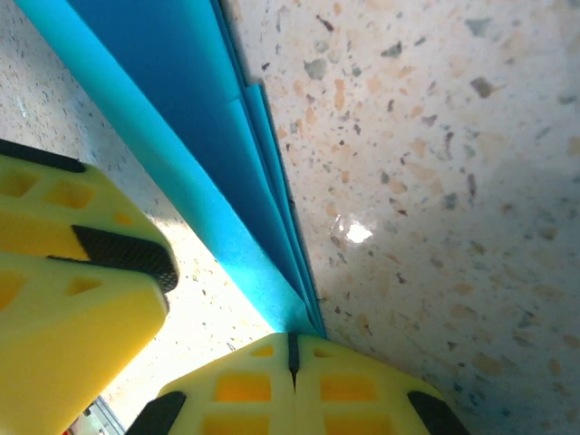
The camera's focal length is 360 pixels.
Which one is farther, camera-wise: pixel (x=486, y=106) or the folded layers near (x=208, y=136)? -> The folded layers near (x=208, y=136).
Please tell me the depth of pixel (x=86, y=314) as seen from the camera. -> 0.065 meters.
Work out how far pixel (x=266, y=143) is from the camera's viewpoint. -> 0.074 meters.
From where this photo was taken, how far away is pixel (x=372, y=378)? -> 0.068 meters.
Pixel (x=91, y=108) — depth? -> 0.128 meters.
